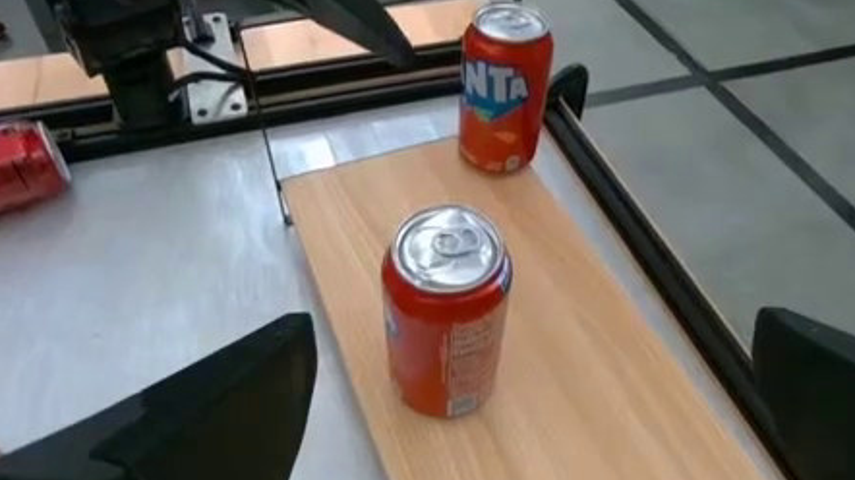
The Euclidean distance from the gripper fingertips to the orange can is 357mm.
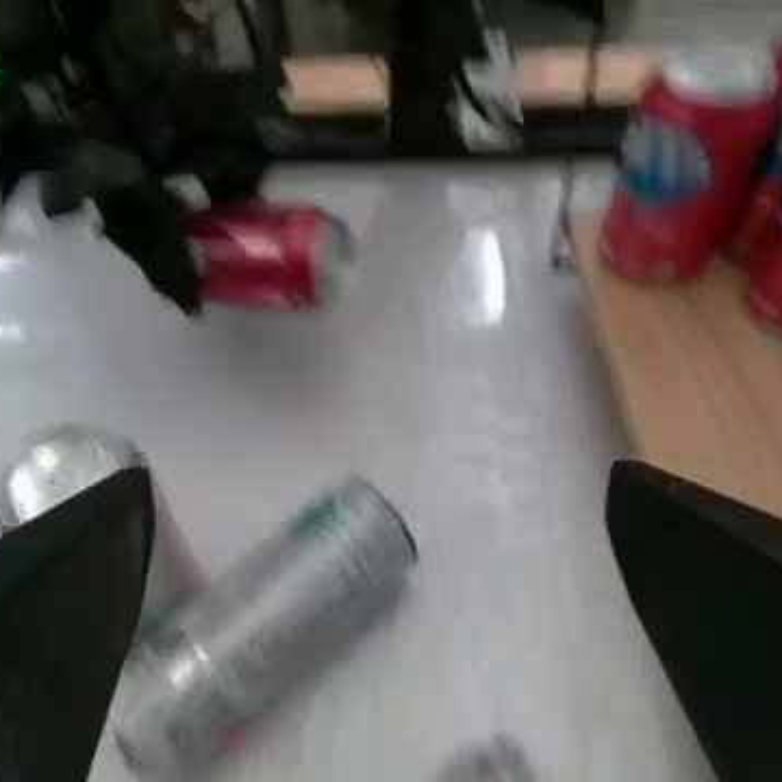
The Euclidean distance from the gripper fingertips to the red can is 258mm.
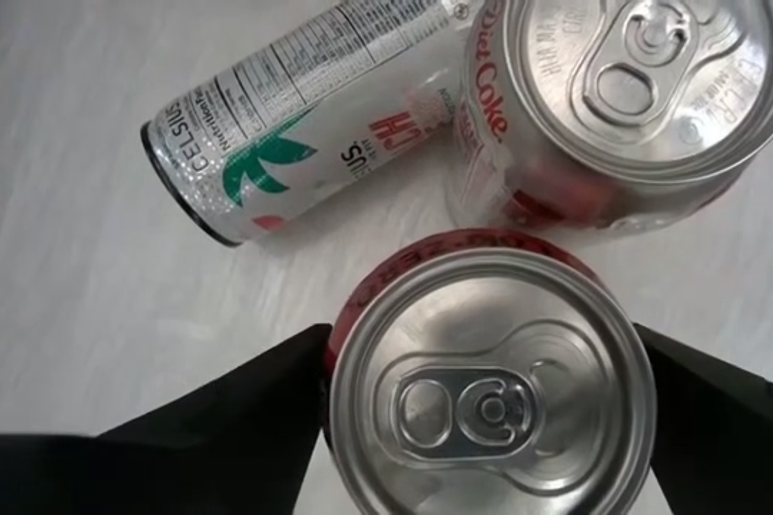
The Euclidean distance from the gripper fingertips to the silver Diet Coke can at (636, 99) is 62mm.
